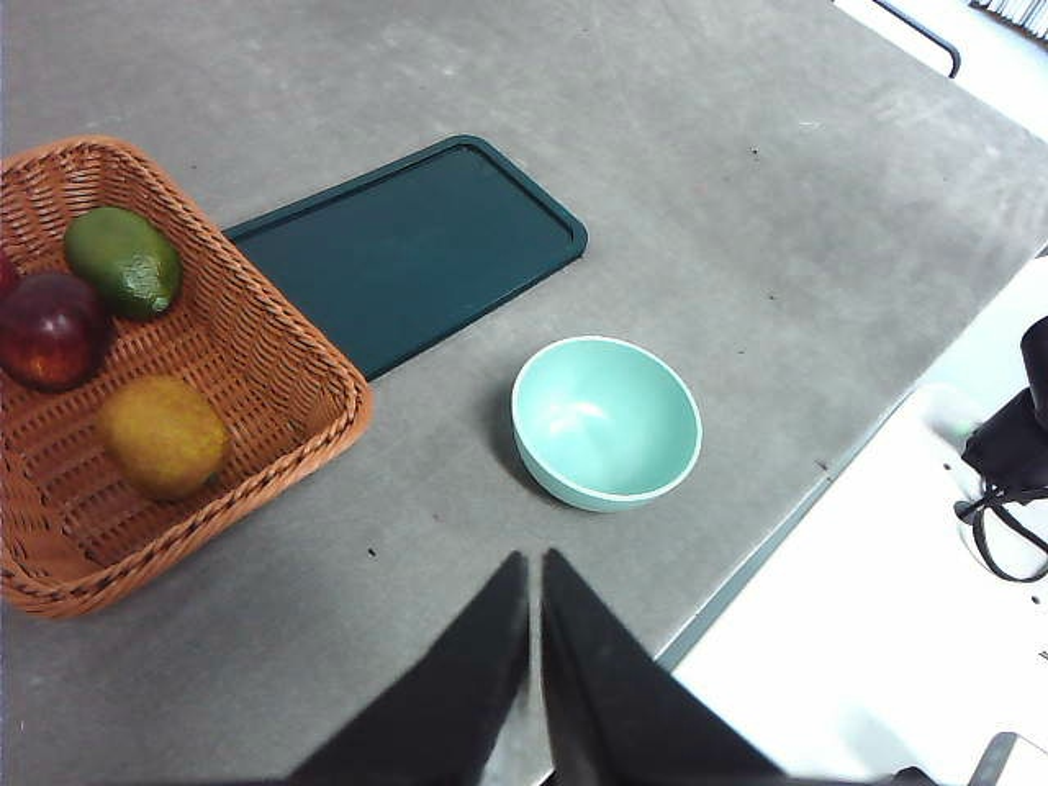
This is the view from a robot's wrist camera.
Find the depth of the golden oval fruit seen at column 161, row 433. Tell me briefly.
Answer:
Maybe 39.1 centimetres.
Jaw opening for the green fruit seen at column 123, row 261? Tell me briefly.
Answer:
The green fruit seen at column 123, row 261: about 5.0 centimetres.
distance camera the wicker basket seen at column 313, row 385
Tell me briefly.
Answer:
Estimated at 43.6 centimetres.
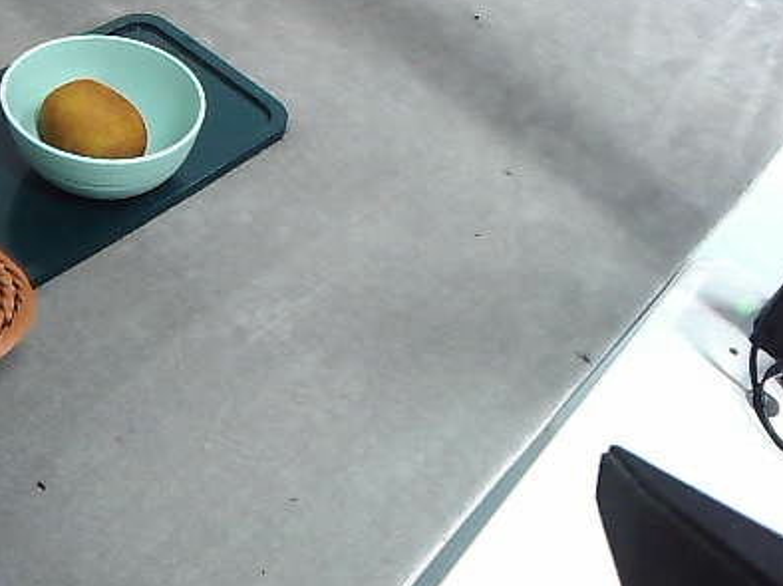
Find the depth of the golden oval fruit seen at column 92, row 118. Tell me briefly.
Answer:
Maybe 53.5 centimetres.
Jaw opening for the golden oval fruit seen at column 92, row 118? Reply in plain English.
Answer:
The golden oval fruit seen at column 92, row 118: about 6.2 centimetres.
